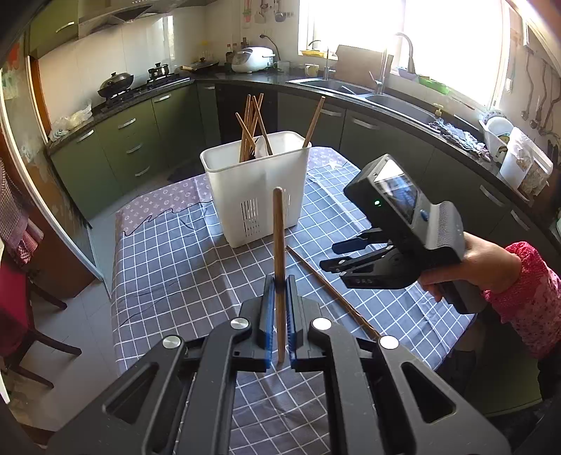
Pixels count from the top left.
Operator: In this picture, how far from the camera is the white utensil holder at <259, 186>? I need it in cm. No need to be exact.
Robot: Roughly 28 centimetres from the viewpoint.
Operator: Check whether the wooden chopstick at <279, 242> lies at a greater depth than the stove at <119, 91>.
Robot: No
Operator: Need depth of point <137, 247> from the camera. I need it in cm. No need to be exact.
Robot: Maybe 35 centimetres.
Operator: From the white utensil holder at <259, 186>, how far is point <303, 124>? I need it in cm. No need to be exact.
Robot: Close to 87 centimetres.
Operator: what is distance between the stove at <119, 91> and the wooden chopstick at <279, 242>
I need it in cm. No need to be exact.
Robot: About 186 centimetres.
Operator: From the camera, how far is point <303, 124>? I need it in cm. No need to be exact.
Robot: 99 centimetres, roughly.
